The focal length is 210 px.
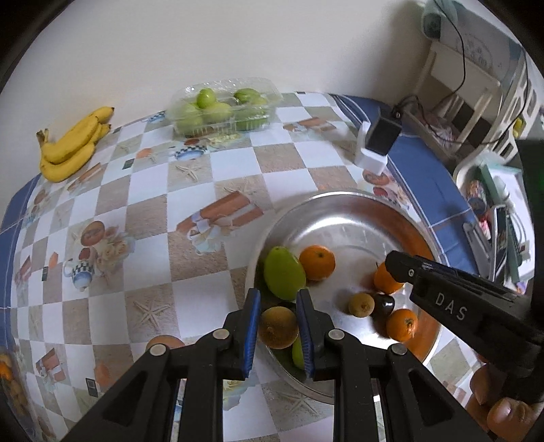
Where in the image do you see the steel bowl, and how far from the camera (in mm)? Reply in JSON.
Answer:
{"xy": [343, 204], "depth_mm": 239}

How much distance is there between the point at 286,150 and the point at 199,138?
14.7cm

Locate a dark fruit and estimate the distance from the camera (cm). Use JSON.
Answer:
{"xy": [384, 304], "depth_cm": 18.8}

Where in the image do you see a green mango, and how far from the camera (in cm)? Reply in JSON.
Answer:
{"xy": [284, 272], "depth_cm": 17.9}

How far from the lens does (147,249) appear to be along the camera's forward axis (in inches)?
8.48

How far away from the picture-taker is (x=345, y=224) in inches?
9.72

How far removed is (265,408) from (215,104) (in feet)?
1.43

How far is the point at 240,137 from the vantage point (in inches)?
12.07

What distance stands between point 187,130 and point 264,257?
250 mm

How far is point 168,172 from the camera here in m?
0.27

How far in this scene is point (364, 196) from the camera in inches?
9.25

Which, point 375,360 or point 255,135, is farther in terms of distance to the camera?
point 255,135

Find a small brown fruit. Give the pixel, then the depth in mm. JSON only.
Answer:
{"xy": [361, 304], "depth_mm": 187}

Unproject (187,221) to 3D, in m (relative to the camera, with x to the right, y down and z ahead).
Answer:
(-0.105, -0.021, 0.235)

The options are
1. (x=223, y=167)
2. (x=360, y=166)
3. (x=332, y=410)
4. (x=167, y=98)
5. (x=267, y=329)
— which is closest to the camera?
(x=267, y=329)

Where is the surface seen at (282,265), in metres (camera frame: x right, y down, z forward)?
(0.005, 0.022, 0.179)

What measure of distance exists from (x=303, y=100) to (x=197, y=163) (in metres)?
0.28

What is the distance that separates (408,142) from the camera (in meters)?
0.37

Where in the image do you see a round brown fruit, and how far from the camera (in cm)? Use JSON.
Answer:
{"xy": [278, 327], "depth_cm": 10.6}

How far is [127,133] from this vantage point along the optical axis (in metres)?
0.31

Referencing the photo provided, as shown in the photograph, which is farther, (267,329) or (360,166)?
(360,166)

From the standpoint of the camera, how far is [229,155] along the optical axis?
28.7 cm
